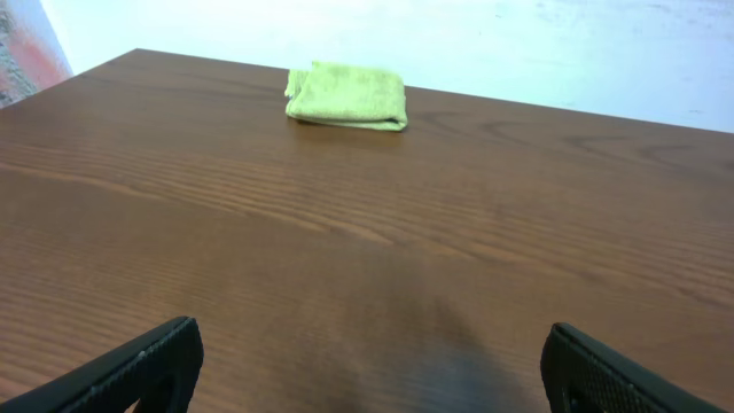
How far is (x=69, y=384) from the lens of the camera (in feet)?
0.198

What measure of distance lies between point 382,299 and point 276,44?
0.529 meters

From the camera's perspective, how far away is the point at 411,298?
283 millimetres

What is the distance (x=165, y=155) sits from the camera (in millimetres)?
407

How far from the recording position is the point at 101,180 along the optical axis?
1.205ft

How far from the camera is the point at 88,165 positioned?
1.260 feet

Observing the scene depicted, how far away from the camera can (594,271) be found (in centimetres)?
31.4

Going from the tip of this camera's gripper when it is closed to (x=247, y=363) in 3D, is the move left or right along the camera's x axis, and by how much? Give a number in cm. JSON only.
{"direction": "left", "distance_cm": 7.7}

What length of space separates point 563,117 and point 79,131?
0.633m

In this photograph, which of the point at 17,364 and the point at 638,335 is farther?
the point at 638,335

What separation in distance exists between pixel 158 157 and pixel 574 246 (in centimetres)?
42.9

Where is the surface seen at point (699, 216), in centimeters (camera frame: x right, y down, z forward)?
(34.0, 0.9, 38.1)

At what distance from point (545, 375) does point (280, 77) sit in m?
0.583

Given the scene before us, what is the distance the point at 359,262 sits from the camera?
30.8cm

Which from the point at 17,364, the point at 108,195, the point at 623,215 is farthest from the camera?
the point at 623,215

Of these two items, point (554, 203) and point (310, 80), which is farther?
point (310, 80)

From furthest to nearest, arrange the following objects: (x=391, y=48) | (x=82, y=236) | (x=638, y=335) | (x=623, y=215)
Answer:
(x=391, y=48) > (x=623, y=215) > (x=82, y=236) > (x=638, y=335)

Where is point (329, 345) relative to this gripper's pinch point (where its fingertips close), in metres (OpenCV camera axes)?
(-0.026, 0.059, 0.154)

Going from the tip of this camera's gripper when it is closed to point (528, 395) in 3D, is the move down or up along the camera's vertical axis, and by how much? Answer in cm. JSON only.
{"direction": "down", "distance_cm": 8.4}

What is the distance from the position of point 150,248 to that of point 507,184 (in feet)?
1.145

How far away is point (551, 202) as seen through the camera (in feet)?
1.256

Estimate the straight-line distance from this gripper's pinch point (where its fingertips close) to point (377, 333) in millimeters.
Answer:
173

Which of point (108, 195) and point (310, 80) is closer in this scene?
point (108, 195)

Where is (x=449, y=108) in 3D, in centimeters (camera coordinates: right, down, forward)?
(11.4, -14.3, 53.6)

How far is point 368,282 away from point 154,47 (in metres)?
0.658

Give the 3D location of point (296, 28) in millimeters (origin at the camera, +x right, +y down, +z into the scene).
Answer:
(-121, -298, 616)

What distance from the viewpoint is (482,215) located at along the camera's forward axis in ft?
1.187
